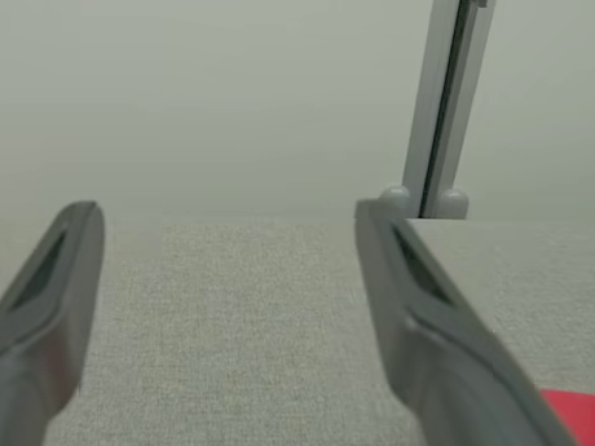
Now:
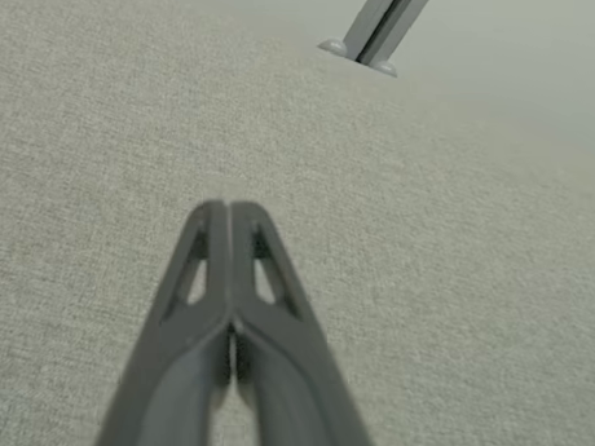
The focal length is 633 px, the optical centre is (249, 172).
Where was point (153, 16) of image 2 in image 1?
[206, 254]
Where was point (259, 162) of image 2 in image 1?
[333, 376]
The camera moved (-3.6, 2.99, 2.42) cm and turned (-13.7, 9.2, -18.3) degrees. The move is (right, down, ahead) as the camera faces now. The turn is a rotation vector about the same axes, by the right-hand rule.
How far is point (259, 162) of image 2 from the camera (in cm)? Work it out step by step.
In image 1: (333, 376)
Lens distortion: small
Corrected for the turn = (333, 376) rotated by (13.7, -9.2, 18.3) degrees = (189, 219)
Parallax in x = 189 - 259 = -70 px
Pixels from centre = 189 - 249 = -60 px
Depth = (focal length · move right - pixels from centre · move ahead) / parallax = (633 · (-3.6) - (-60) · 2.42) / (-70) = (-2278.8 - (-145.2)) / (-70) = -2133.6 / (-70) = 30.5 cm
